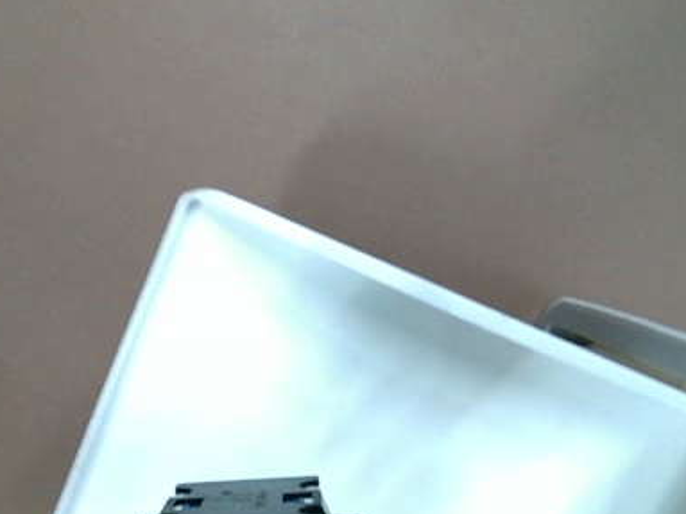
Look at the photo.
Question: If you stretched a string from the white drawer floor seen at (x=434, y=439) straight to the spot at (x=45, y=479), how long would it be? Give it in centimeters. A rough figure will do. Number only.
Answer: 18

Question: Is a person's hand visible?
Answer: No, none is visible.

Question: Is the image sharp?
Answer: It is somewhat soft and grainy, with bright glare in places.

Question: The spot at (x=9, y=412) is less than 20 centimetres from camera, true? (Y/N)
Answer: N

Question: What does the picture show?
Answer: A white, rimmed, tray-like surface sits against a plain brownish background, with a grey curved piece at the right and part of a black device at the bottom edge.

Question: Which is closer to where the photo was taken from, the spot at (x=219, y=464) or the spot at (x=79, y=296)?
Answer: spot at (x=219, y=464)

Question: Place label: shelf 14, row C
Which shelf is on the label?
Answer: Shelf 14

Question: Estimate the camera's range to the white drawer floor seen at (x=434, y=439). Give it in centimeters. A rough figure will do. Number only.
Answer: 24

